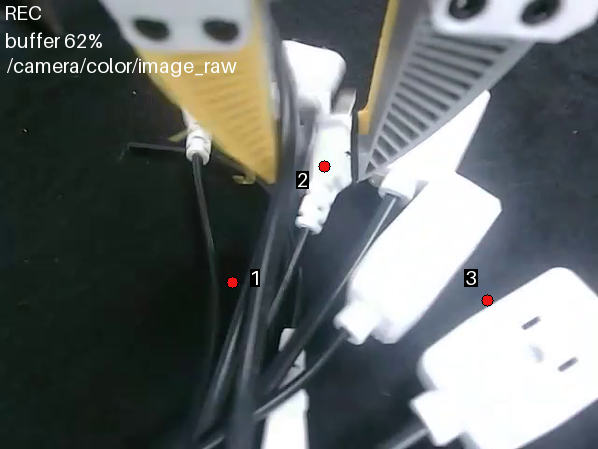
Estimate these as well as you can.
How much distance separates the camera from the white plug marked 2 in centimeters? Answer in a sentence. It's 13.0cm away.
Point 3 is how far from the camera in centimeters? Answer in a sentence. I'd estimate 13.5cm.
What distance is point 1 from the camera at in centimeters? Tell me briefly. About 14.0cm.
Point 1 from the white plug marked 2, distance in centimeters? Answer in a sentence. I'd say 4.9cm.
